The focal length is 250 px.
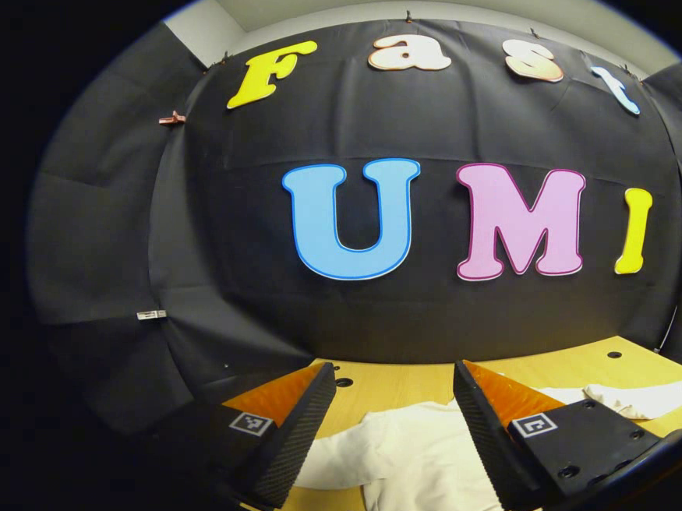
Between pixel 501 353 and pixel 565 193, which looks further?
pixel 501 353

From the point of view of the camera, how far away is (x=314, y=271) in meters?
0.634

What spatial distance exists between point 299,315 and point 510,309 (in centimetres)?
57.8

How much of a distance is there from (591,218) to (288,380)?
2.456ft

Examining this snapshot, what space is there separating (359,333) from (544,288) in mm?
526

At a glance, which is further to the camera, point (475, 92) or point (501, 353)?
point (501, 353)

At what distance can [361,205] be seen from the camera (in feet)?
1.878

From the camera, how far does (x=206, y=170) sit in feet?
2.209

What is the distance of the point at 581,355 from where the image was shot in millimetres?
443

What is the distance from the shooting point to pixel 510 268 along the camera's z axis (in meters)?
0.506

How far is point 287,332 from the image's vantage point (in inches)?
27.97

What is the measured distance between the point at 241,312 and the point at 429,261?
0.579 m

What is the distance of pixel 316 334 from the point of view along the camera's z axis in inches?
27.04

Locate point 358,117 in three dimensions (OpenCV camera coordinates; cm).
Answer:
(2.3, -38.9, 53.5)

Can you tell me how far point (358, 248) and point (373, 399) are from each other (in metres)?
0.416

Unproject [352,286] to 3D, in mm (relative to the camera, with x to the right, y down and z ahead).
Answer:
(28, 87, 621)

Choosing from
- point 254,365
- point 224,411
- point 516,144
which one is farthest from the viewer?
point 254,365

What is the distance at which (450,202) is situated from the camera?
0.516 m

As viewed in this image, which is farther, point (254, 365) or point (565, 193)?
point (254, 365)

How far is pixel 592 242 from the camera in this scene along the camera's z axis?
0.406 meters

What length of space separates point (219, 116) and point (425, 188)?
0.716m

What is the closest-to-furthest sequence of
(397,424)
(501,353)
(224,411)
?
(224,411)
(397,424)
(501,353)

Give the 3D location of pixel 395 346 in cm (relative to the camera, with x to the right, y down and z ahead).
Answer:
(14.1, 28.6, 63.6)
